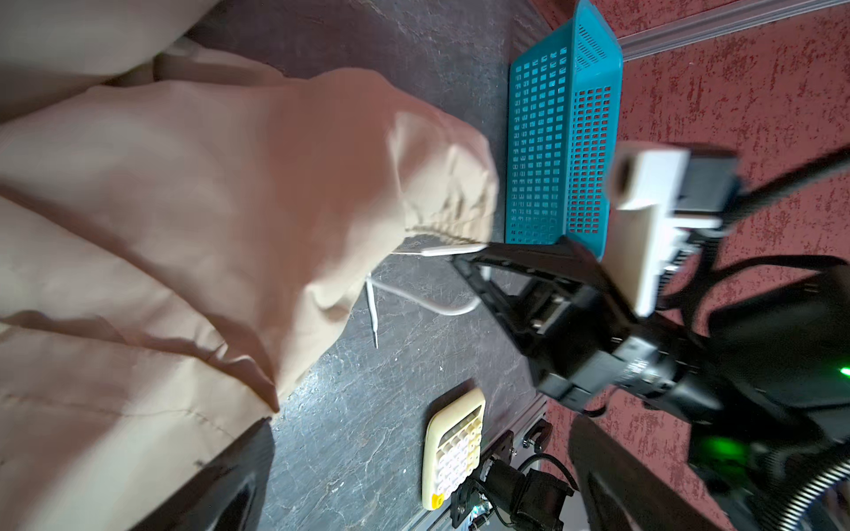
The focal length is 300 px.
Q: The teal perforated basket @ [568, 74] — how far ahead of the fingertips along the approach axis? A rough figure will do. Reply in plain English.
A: Moving straight along its axis, the tool tip reaches the level of the teal perforated basket @ [568, 74] after 37 centimetres.
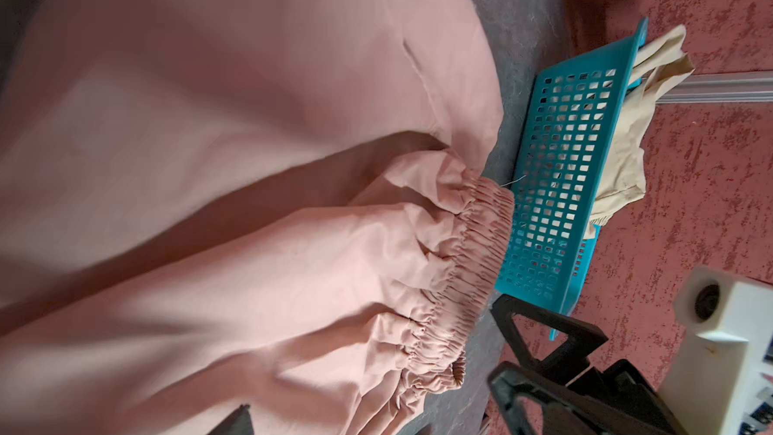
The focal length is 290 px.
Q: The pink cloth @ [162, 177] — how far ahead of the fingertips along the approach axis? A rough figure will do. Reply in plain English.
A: Moving straight along its axis, the tool tip reaches the level of the pink cloth @ [162, 177] after 2 centimetres.
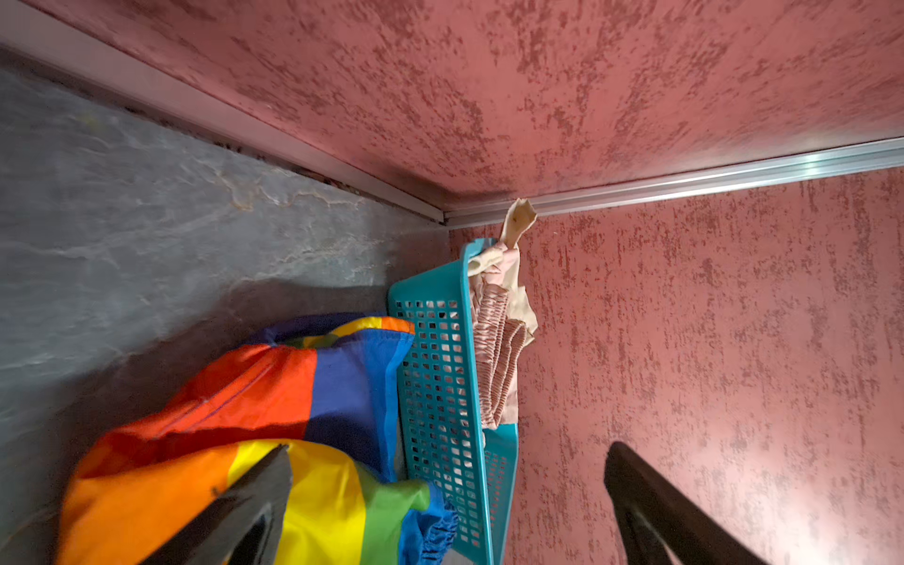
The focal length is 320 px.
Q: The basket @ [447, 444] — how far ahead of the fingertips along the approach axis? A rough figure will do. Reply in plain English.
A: Moving straight along its axis, the tool tip reaches the level of the basket @ [447, 444] after 17 centimetres.
